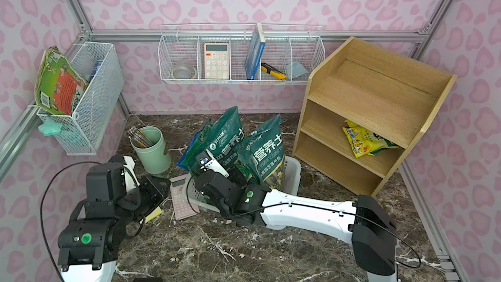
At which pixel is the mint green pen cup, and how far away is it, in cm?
(157, 159), 97.4 cm
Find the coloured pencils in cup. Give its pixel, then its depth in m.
(140, 139), 0.931 m
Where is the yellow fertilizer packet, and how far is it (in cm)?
(363, 142), 86.4 cm
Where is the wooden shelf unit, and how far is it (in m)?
(366, 108), 0.795 m
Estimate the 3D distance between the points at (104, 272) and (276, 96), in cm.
96.4
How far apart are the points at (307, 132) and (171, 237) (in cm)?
57.2
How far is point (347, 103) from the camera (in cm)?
80.9
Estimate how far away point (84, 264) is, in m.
0.41
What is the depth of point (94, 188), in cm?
46.3
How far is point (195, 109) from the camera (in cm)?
126.8
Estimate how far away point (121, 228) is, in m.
0.46
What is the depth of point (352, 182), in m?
0.98
